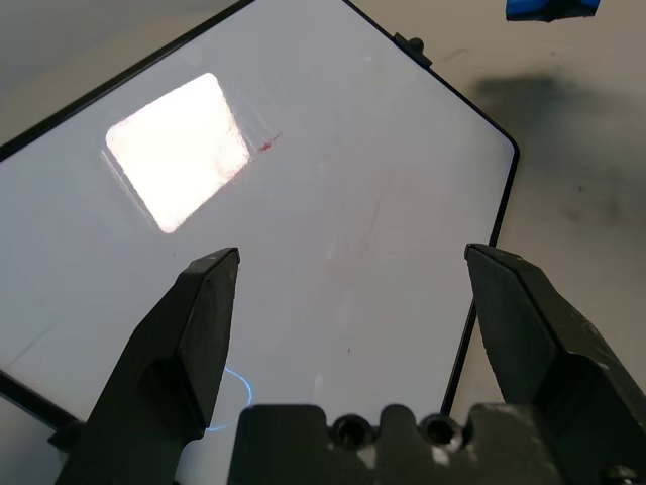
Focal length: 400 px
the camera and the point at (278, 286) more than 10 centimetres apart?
Yes
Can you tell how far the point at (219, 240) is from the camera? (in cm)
It's 20.0 centimetres away.
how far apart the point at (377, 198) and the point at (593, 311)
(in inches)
Best guess: 5.3 inches.
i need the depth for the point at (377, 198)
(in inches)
Roughly 9.8 inches from the viewpoint.
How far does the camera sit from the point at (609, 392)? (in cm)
Approximately 6.7 centimetres.
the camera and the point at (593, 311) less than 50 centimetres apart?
Yes
